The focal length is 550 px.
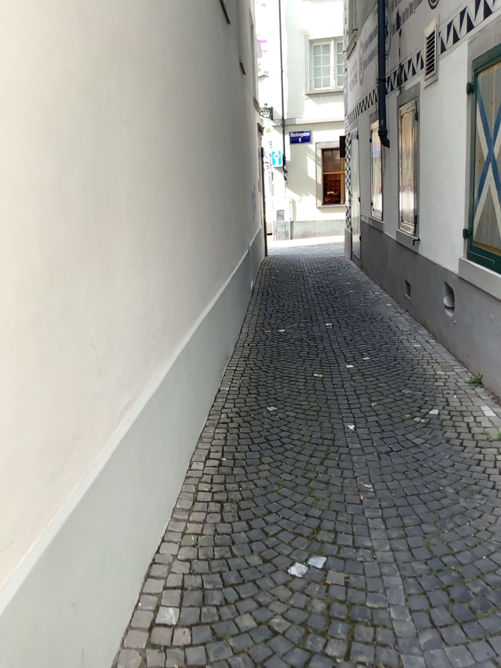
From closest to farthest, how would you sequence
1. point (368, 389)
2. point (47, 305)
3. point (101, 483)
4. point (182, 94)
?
point (47, 305) → point (101, 483) → point (182, 94) → point (368, 389)

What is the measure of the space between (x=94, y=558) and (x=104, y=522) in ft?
0.44

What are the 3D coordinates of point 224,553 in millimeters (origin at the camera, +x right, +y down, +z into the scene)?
(-111, 1010, 2465)

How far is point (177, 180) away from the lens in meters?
3.32

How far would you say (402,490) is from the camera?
2945mm

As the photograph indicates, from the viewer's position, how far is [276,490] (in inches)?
118

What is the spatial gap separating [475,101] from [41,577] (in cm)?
434

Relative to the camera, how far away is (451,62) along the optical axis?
179 inches

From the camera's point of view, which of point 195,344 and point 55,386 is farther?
point 195,344

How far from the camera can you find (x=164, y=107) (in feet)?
9.90

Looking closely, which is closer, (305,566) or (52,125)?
(52,125)

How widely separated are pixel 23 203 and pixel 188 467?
2.14 meters

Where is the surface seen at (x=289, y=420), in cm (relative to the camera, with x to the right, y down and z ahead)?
(29, 66, 392)

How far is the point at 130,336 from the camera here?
7.68 feet

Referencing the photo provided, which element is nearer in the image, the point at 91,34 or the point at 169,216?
the point at 91,34

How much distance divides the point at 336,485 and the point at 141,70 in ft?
7.62

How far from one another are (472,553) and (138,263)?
194cm

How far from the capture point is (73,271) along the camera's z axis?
68.5 inches

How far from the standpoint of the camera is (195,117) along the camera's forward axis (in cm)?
405

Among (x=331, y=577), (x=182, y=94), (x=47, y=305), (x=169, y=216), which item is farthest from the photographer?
(x=182, y=94)

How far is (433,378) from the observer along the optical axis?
4.55 m

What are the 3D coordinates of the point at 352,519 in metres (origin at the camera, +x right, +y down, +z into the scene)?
(0.51, 0.95, 2.72)

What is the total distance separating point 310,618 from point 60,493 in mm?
1124
